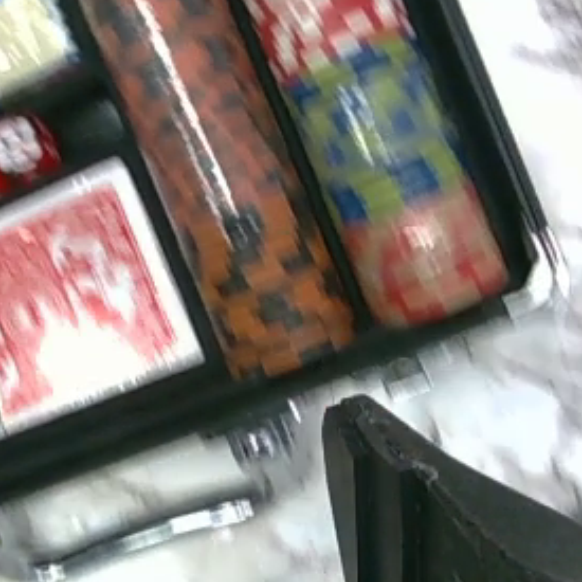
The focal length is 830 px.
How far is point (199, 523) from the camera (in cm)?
27.9
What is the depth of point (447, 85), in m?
0.226
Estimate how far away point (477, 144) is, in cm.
22.5
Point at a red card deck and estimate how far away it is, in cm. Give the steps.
Location: (49, 297)
Edges: (0, 212), (81, 406)
Size in pixels = sqrt((81 - 0)^2 + (406 - 212)^2) = 210 px
True size ≈ 6.6 cm
Distance from the camera = focal length * true size / size in pixels = 830 * 6.6 / 210 = 26.1 cm
